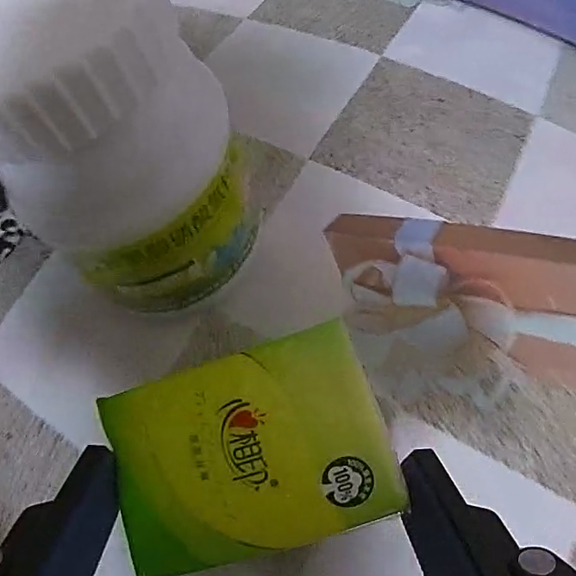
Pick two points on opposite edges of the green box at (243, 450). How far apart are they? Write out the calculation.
Physical size ≈ 4.3 cm
Edges: (213, 361), (278, 550)
Size in pixels = sqrt((278 - 213)^2 + (550 - 361)^2) = 200 px
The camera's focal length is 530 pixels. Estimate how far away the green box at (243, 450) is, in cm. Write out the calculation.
Depth = focal length * physical size / size in pixels = 530 * 4.3 / 200 = 11.4 cm
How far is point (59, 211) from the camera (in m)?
0.105
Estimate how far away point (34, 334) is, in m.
0.174
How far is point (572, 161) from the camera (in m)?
0.161
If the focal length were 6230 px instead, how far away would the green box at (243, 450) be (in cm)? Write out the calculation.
Depth = focal length * physical size / size in pixels = 6230 * 4.3 / 200 = 133.9 cm
